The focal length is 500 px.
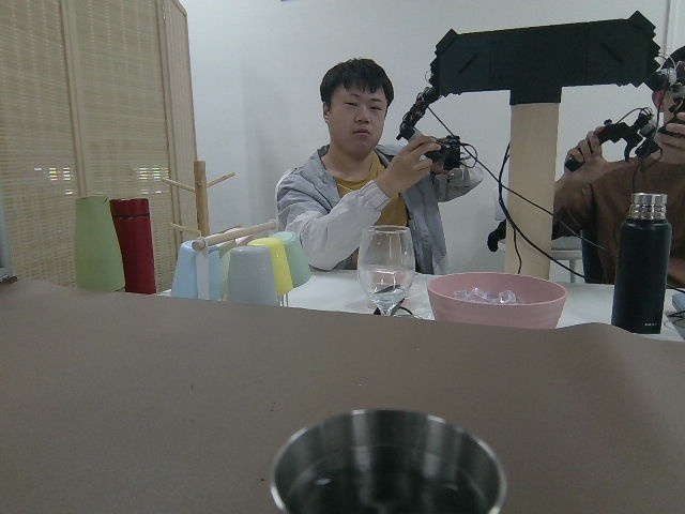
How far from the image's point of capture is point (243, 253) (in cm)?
70.8

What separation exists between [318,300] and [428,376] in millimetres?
644

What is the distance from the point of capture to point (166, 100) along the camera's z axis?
186.2 centimetres

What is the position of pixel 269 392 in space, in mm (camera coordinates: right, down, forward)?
(-58, 105, 393)

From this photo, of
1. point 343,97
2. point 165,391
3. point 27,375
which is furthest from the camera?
point 343,97

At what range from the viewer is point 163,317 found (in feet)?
1.941

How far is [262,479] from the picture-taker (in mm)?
284

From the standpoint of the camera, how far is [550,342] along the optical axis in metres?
0.490

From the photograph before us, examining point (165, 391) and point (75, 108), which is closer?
point (165, 391)

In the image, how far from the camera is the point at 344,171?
139.6cm

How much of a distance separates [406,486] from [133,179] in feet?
5.610

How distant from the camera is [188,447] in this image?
31.8cm

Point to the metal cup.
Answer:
(389, 463)

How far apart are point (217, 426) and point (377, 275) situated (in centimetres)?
33.5

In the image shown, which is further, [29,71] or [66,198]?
[66,198]

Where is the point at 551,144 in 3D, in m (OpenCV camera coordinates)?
(0.435, -0.242, 1.039)

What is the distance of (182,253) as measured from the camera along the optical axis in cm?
74.3

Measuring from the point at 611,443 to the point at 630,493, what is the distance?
0.050 m
